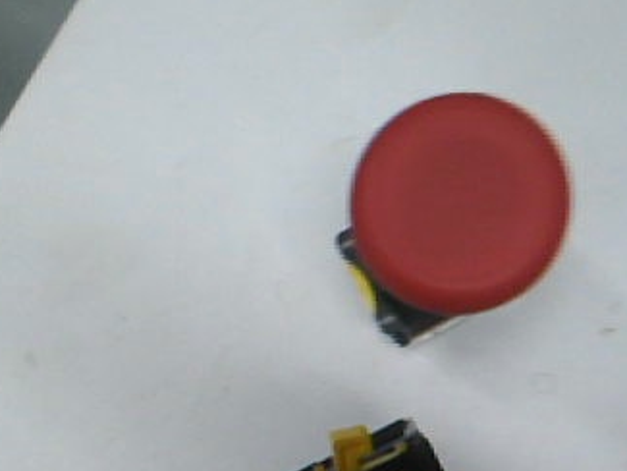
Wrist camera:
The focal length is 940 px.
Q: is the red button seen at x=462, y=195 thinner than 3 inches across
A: yes
